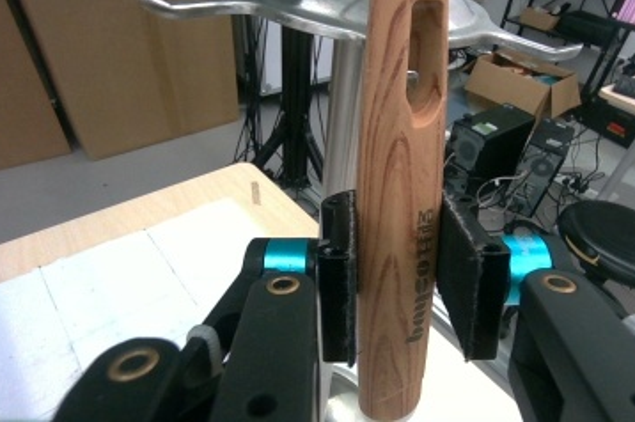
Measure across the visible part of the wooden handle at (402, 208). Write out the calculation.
True span ≈ 1.9 cm
Endpoints: (357, 206), (439, 210)
Span in the image = √((439 - 357)² + (210 - 206)²) = 82 px
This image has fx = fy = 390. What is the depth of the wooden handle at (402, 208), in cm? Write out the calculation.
Distance = focal length · true span / span in the image = 390 · 1.9 / 82 = 9.0 cm
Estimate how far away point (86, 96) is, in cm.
152.4
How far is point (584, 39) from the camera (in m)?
2.388
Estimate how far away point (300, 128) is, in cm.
145.6
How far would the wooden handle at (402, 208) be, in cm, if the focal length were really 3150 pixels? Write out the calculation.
Distance = focal length · true span / span in the image = 3150 · 1.9 / 82 = 73.0 cm
